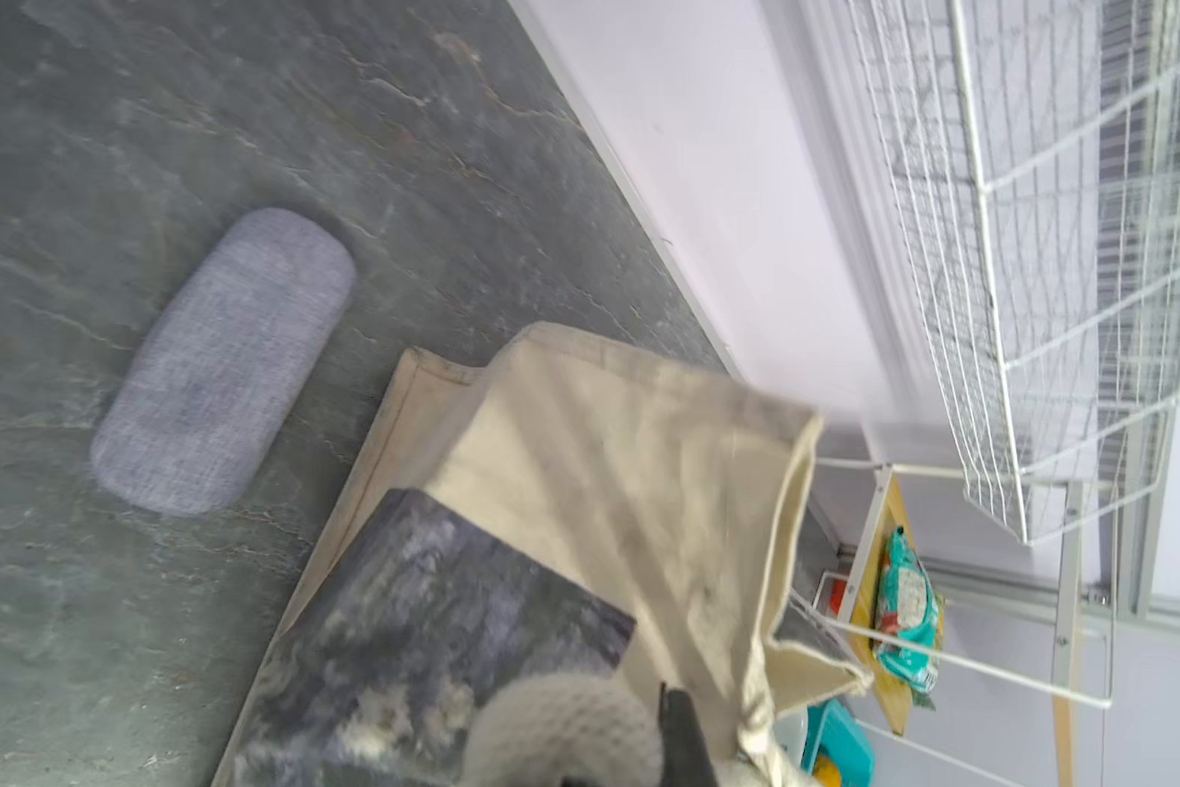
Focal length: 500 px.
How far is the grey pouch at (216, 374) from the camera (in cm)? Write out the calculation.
Physical span ≈ 15.8 cm
Edges: (144, 506), (304, 218)
Span in the image = √((304 - 144)² + (506 - 218)²) = 329 px
Distance = focal length × physical span / span in the image = 500 × 15.8 / 329 = 24.0 cm
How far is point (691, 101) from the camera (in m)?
0.44
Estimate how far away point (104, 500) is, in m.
0.24
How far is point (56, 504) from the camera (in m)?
0.23
